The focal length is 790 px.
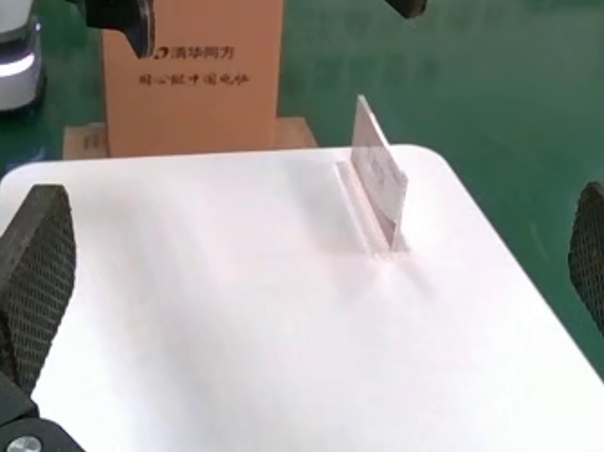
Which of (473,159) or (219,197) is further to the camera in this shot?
(473,159)

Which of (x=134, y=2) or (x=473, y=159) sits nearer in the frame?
(x=134, y=2)

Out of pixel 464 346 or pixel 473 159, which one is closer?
pixel 464 346

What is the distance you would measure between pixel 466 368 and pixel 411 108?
83.54 inches

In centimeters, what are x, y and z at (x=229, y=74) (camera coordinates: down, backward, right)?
(-32.4, -165.8, -15.4)

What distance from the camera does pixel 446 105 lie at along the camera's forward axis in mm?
2775

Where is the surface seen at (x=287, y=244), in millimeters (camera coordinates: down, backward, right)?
(19, -866, -16)

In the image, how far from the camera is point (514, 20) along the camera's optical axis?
3.34m

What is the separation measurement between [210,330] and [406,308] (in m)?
0.19

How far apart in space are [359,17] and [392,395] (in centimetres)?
291.7

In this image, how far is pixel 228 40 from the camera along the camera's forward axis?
5.260ft

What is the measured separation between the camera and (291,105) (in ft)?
9.22

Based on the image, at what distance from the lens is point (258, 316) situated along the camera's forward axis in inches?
30.61

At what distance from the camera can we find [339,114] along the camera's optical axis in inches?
108.31

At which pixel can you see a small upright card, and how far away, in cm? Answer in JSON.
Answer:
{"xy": [377, 170], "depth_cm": 91.3}

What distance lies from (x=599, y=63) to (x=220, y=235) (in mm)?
2542

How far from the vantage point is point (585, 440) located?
0.67m

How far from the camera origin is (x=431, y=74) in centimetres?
296.3
